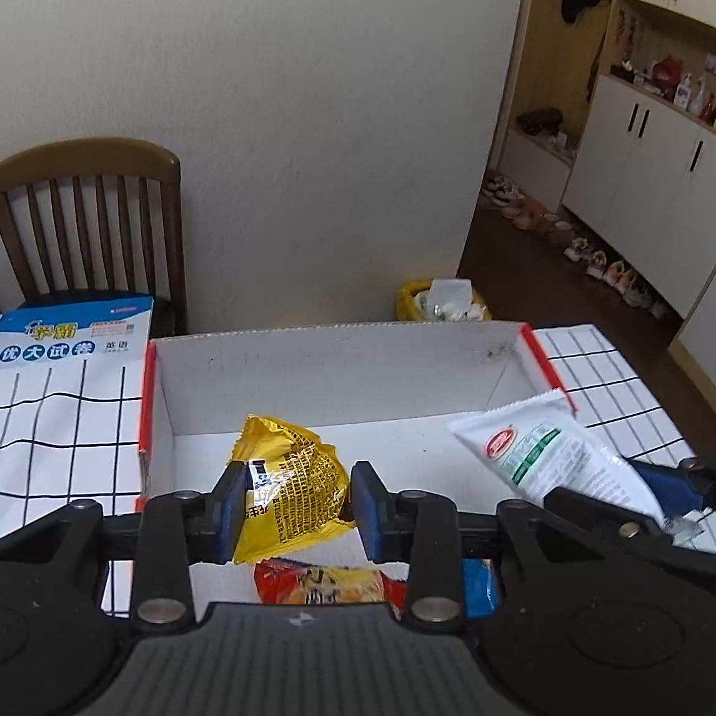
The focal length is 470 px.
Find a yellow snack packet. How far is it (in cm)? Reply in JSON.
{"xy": [295, 495], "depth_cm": 13.3}
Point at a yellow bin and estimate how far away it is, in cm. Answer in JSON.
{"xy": [441, 300], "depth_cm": 120.9}
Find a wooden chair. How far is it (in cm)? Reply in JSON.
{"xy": [85, 158], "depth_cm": 78.6}
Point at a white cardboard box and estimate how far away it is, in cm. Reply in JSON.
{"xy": [336, 370], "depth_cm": 33.4}
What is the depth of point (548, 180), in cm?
221.0
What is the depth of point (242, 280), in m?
1.15
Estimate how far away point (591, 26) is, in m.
1.74
